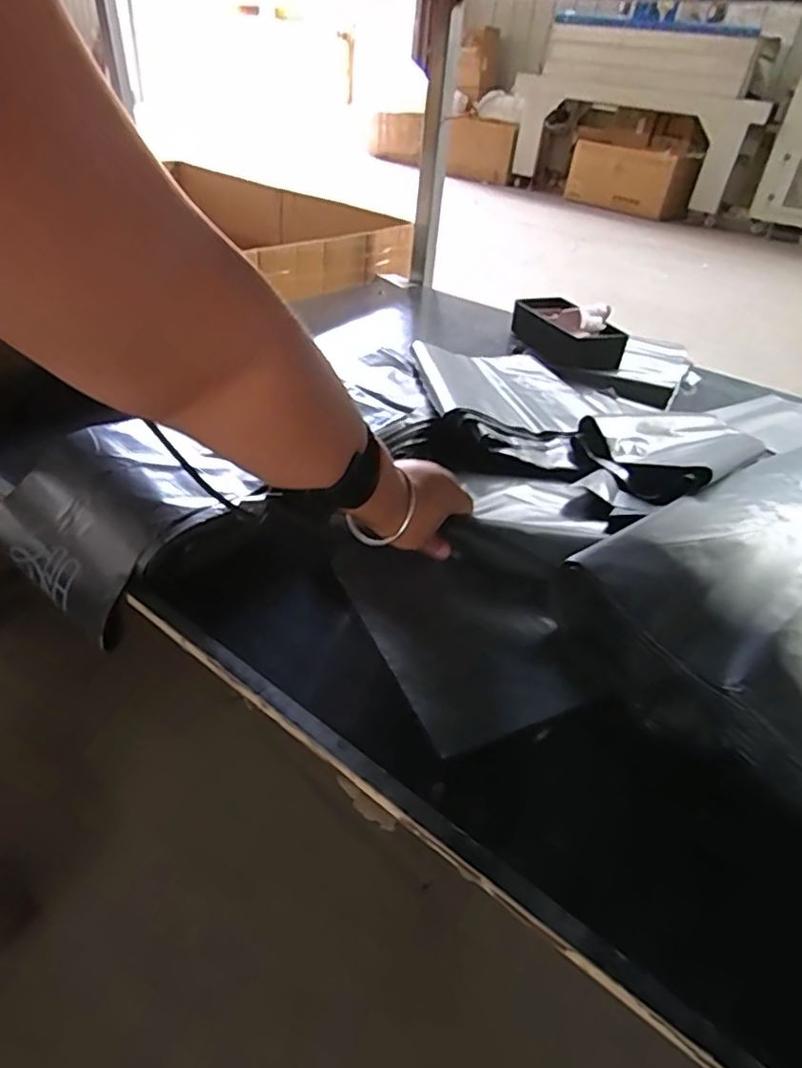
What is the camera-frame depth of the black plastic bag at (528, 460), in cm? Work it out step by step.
Edge pixels: (388, 429), (709, 483)
True size across the view ~ 37.6 cm
Apparent size = sqrt((709 - 388)**2 + (483 - 429)**2) = 326 px
Focal length ~ 600 px
Depth = focal length * true size / apparent size = 600 * 37.6 / 326 = 69.2 cm
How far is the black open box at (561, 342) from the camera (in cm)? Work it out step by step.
Edge pixels: (513, 308), (619, 366)
True size across the view ~ 21.0 cm
Apparent size = sqrt((619 - 513)**2 + (366 - 308)**2) = 121 px
Depth = focal length * true size / apparent size = 600 * 21.0 / 121 = 104.1 cm
